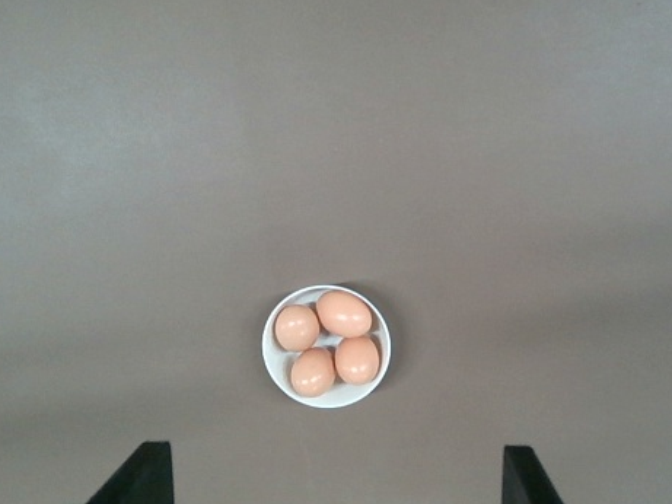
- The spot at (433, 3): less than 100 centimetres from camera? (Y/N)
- Y
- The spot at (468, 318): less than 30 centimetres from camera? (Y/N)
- N
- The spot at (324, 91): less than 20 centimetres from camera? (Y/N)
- N
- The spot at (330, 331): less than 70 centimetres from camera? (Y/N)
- Y
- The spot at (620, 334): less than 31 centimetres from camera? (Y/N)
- N
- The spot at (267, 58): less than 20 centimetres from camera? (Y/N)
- N
